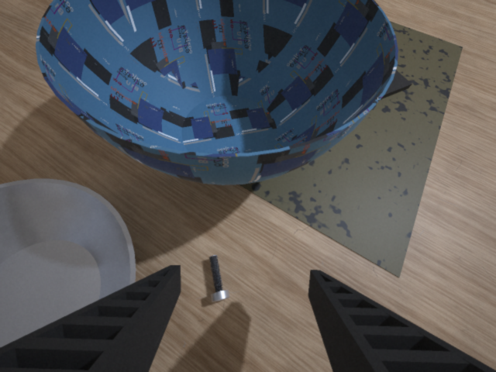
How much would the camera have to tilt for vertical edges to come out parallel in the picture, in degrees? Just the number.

64

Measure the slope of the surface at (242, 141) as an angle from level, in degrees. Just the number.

0

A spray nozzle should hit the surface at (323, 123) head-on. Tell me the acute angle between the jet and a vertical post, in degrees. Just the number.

58

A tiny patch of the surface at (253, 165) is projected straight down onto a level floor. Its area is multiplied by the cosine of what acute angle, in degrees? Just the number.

86

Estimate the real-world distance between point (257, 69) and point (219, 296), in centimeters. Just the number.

19.0

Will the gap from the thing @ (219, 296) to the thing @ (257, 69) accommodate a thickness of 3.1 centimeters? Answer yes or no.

Yes

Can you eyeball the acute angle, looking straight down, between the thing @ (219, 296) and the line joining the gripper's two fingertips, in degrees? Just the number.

74

